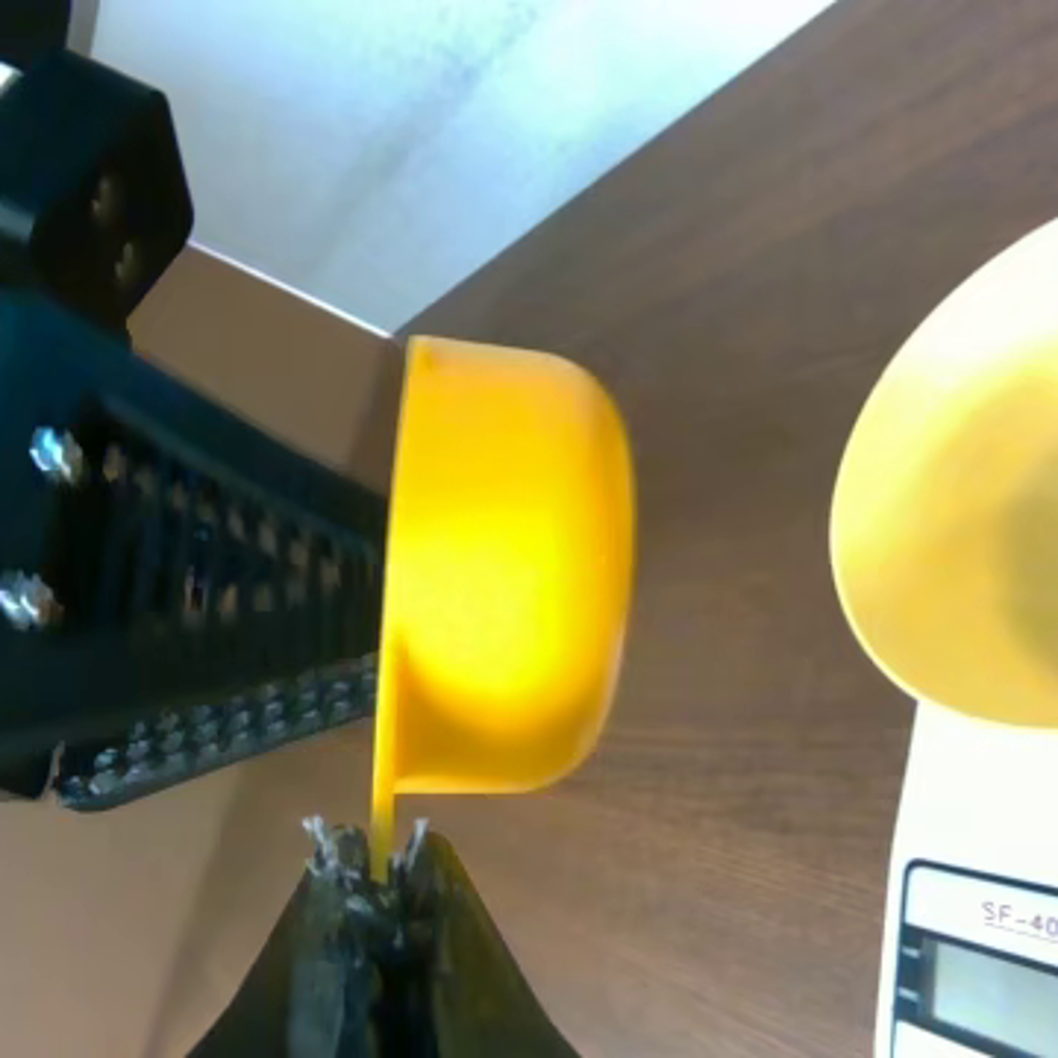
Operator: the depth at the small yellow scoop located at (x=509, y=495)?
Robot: Roughly 9.8 cm
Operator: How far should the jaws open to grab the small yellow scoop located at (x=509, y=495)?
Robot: Roughly 2.5 cm
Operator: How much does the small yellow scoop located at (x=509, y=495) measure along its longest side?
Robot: Roughly 4.9 cm
